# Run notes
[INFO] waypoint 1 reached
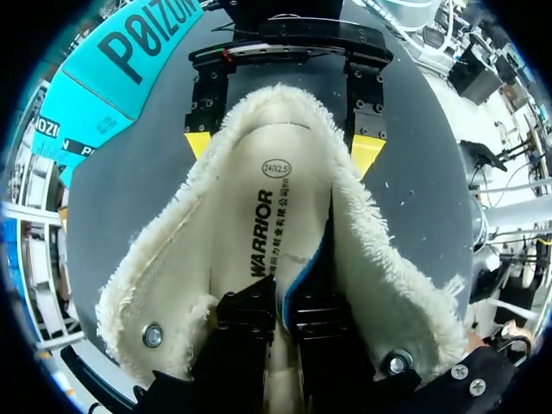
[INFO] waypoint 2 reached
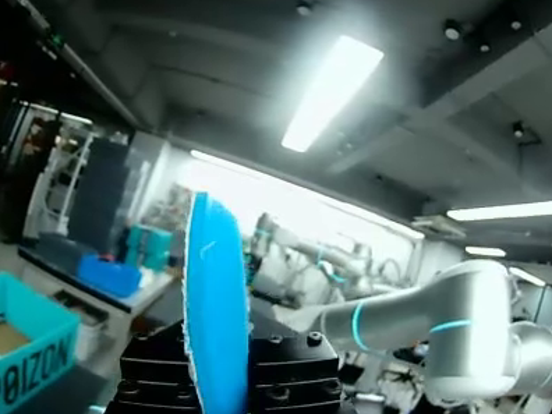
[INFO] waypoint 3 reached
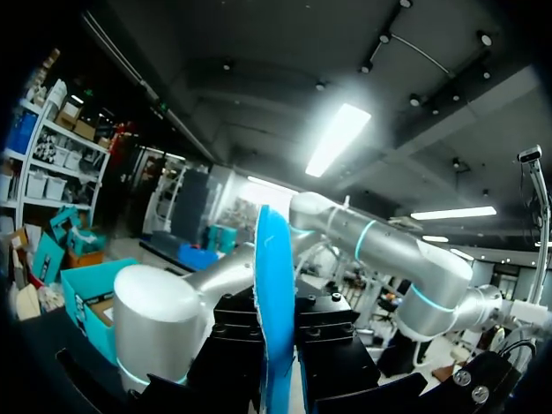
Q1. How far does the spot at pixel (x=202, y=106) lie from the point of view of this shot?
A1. approximately 3.628 metres

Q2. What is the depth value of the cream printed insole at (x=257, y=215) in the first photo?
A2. approximately 0.108 metres

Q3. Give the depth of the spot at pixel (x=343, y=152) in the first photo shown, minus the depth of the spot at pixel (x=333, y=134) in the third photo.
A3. -1.933 metres

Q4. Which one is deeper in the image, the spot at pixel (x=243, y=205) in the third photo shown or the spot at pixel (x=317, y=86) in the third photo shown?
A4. the spot at pixel (x=243, y=205) in the third photo shown

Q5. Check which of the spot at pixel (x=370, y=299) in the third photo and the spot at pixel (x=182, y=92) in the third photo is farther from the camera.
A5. the spot at pixel (x=182, y=92) in the third photo

